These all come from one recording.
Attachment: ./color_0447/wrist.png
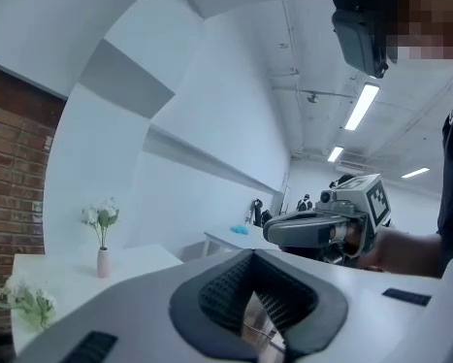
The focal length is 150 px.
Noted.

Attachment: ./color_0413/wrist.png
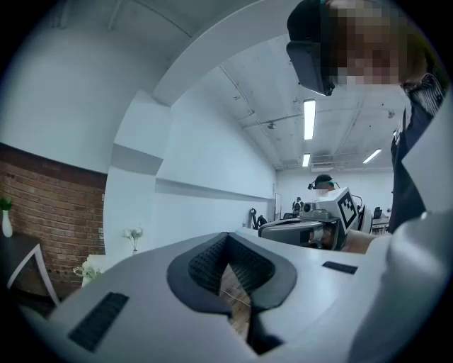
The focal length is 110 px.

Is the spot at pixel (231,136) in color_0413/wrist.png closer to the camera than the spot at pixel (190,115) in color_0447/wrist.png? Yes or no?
No
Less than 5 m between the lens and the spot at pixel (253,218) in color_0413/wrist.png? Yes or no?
Yes
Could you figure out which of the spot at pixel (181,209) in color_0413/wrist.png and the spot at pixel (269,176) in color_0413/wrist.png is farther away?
The spot at pixel (269,176) in color_0413/wrist.png
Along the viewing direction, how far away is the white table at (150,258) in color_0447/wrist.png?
About 0.709 m
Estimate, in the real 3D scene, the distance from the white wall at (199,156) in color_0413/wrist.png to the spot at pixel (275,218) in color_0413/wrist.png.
About 3.301 m
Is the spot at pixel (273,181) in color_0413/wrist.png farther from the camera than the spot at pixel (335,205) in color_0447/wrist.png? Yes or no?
Yes
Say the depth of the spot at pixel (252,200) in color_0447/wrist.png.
About 2.462 m
